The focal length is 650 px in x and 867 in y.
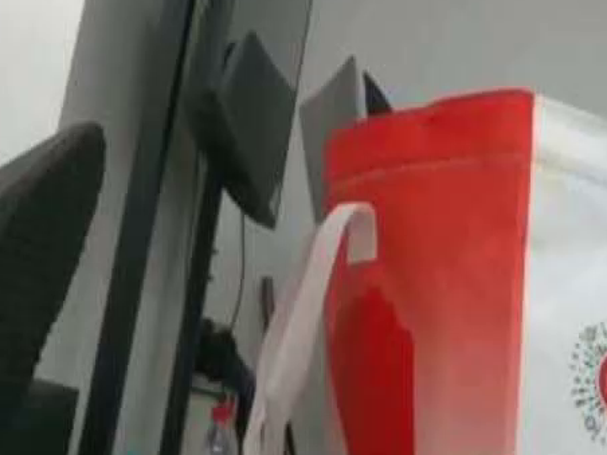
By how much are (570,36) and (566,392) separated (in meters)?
2.915

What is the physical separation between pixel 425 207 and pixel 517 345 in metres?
0.066

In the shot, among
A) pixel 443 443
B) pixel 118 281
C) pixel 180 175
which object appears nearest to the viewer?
pixel 443 443

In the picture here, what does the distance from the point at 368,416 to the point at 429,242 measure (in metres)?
0.072

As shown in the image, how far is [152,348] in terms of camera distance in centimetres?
133.1

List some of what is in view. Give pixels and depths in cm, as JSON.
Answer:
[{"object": "bag", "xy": [551, 326], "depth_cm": 30.3}]

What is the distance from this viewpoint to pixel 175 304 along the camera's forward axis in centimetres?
144.9

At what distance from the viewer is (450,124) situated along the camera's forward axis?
328 millimetres

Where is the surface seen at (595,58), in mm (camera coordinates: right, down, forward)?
(1323, -571, 2884)

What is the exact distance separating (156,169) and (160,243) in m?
0.214

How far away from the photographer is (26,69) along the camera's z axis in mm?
965

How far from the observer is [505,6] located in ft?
9.678

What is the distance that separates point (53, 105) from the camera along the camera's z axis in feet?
3.145

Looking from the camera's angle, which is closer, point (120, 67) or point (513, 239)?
point (513, 239)

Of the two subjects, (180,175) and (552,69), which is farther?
(552,69)

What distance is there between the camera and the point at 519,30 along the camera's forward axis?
9.614 ft

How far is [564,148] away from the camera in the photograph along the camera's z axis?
31.3cm

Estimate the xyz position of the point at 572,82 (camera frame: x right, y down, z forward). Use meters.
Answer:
(1.214, -0.487, 2.883)
